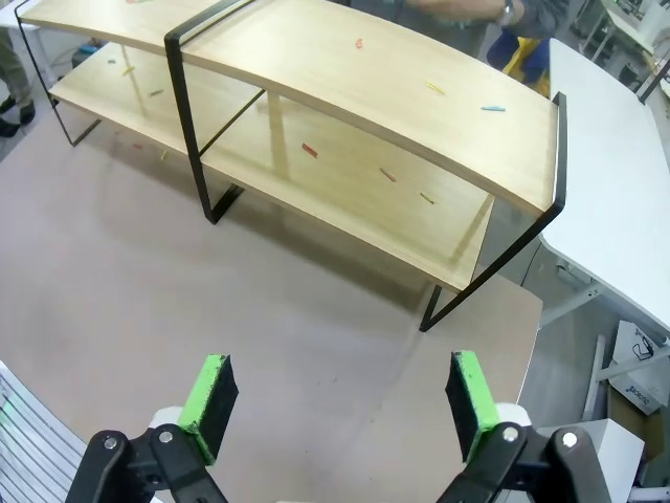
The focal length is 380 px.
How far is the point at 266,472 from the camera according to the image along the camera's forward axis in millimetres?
468

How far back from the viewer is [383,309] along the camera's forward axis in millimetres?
598

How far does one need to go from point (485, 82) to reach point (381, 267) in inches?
13.73

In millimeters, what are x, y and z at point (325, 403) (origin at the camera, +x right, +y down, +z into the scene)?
(-15, 212, 522)

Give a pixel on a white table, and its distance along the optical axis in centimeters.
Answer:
(618, 168), 88.0 centimeters

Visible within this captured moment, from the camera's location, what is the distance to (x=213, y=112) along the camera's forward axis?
53.3cm

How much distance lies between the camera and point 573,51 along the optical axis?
1.205 meters

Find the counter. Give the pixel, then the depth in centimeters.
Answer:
(157,274), 57.4 centimeters

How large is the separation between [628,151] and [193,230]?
128.0 centimetres

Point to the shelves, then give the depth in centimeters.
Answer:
(366, 89), 32.9 centimeters

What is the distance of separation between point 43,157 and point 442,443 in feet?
3.172

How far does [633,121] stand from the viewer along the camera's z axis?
105.1cm

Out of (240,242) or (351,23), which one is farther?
(240,242)

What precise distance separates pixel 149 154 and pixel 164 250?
0.755ft

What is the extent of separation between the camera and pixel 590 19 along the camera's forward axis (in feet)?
9.255

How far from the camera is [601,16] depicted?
8.681 feet

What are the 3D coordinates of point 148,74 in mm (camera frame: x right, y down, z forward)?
(-336, -328, 564)

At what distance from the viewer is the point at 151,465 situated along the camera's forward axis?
80 mm

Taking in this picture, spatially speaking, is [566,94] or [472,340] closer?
[472,340]

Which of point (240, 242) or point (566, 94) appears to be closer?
point (240, 242)
